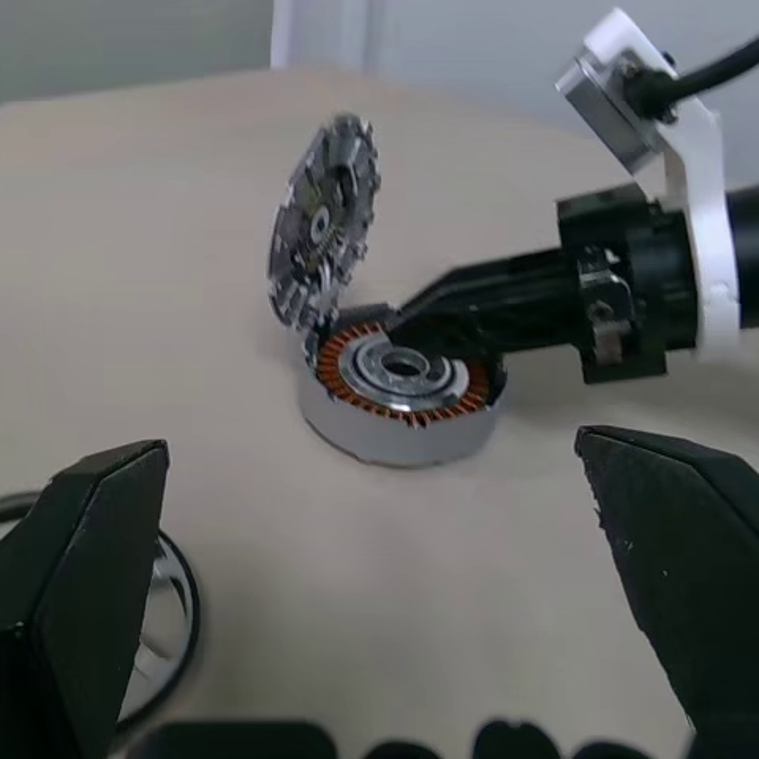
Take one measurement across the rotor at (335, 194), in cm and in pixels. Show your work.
Actual size ≈ 8.4 cm
Endpoints: (285, 325), (364, 122)
Size in the image = √((364 - 285)² + (325 - 122)²) = 218 px
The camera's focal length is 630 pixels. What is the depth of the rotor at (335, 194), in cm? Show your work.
Distance = focal length · actual size / size in the image = 630 · 8.4 / 218 = 24.3 cm
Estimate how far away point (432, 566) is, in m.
0.204
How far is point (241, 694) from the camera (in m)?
0.165
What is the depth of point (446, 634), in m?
0.184
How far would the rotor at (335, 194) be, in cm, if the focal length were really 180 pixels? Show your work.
Distance = focal length · actual size / size in the image = 180 · 8.4 / 218 = 6.9 cm
